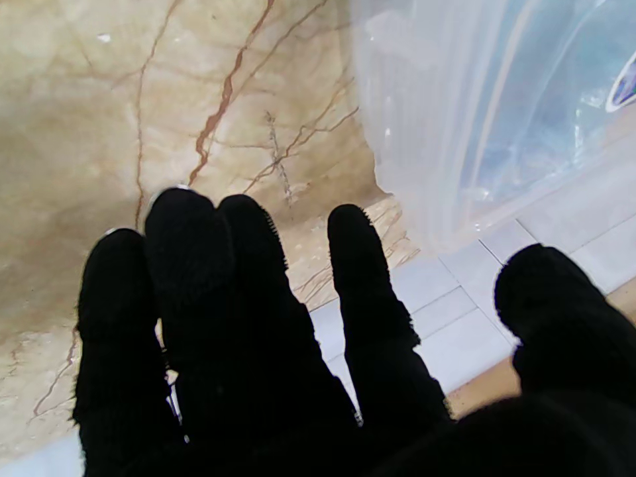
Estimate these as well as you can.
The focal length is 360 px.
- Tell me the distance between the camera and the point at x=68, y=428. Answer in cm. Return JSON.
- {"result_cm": 30.6}
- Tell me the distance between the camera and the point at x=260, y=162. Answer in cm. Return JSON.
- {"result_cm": 18.8}
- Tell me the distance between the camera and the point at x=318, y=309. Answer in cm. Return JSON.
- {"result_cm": 36.3}
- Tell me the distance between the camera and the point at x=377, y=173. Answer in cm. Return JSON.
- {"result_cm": 24.0}
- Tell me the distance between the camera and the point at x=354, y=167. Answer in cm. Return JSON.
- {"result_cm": 22.5}
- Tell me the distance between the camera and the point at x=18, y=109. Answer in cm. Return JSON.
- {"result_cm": 12.1}
